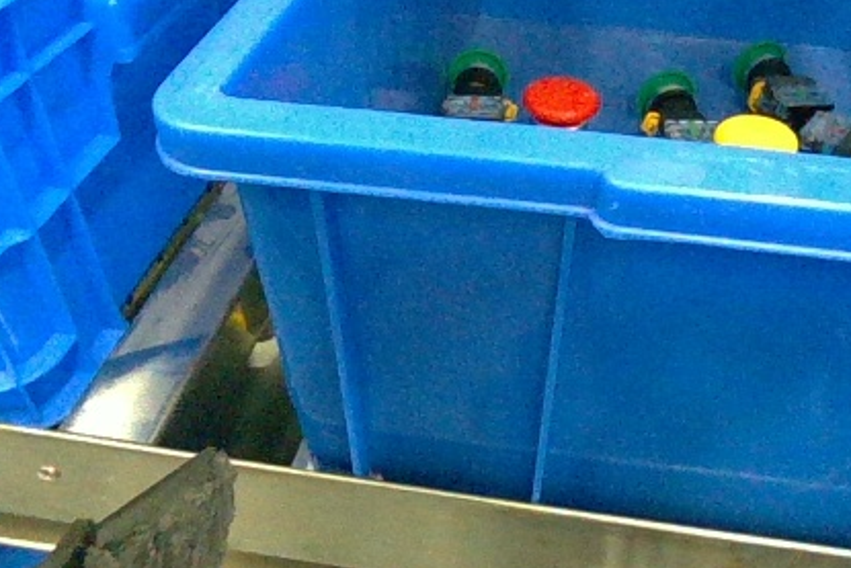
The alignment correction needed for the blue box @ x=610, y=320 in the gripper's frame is 0.023 m right and 0.045 m down.
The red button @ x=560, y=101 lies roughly 0.402 m from the fingertips.
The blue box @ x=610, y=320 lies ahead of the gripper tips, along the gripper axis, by 0.118 m.
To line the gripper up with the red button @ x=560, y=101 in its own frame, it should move 0.030 m right and 0.061 m down.
